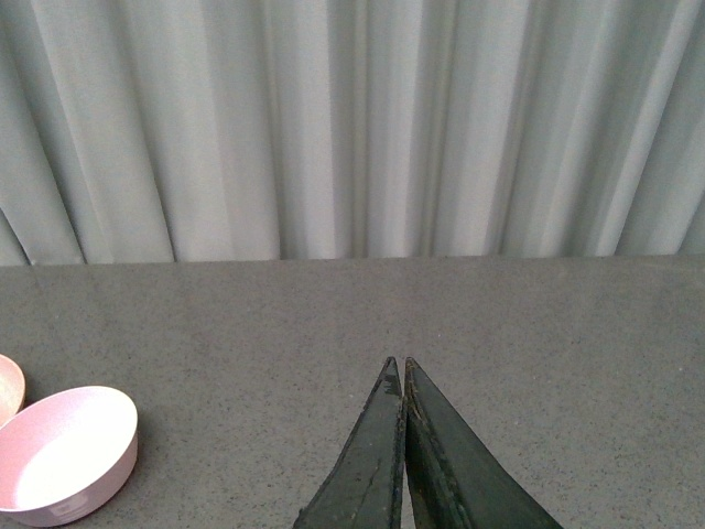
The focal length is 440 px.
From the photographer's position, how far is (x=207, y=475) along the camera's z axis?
39.0 cm

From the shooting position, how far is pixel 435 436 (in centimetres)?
7.4

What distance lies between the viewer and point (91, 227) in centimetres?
68.5

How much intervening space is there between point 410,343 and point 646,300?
36.6 centimetres

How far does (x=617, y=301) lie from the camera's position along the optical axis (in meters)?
0.627

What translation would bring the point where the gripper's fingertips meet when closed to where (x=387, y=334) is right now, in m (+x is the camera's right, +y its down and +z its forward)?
(0.036, 0.060, 0.460)

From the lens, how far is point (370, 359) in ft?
1.704

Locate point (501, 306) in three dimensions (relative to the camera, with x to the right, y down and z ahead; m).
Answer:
(0.208, 0.052, 0.614)

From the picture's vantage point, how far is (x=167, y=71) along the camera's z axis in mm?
573

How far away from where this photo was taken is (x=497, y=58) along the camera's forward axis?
58.9 cm

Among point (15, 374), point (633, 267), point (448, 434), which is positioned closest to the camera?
point (448, 434)

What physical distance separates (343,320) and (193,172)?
31.2cm

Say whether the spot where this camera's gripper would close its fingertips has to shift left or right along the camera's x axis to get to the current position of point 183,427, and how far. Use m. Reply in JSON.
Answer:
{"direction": "left", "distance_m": 0.177}

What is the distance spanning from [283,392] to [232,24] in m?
0.452

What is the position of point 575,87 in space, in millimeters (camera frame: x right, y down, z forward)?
(314, -257, 614)

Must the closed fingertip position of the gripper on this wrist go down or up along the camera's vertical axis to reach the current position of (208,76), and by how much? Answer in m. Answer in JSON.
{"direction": "up", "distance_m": 0.273}

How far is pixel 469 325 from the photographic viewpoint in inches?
22.75

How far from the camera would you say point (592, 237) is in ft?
2.470

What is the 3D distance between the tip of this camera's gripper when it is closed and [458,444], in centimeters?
3.0

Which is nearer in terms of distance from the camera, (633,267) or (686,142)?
(686,142)

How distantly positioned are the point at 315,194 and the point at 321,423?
0.365m

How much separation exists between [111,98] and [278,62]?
22.4 centimetres

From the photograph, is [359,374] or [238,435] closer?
[238,435]

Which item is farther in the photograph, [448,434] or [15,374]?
[15,374]

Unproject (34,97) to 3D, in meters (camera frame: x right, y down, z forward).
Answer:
(-0.434, -0.235, 0.593)

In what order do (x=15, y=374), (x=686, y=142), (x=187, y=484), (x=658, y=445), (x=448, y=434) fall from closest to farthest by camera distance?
(x=448, y=434)
(x=187, y=484)
(x=658, y=445)
(x=15, y=374)
(x=686, y=142)

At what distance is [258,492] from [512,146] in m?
0.587
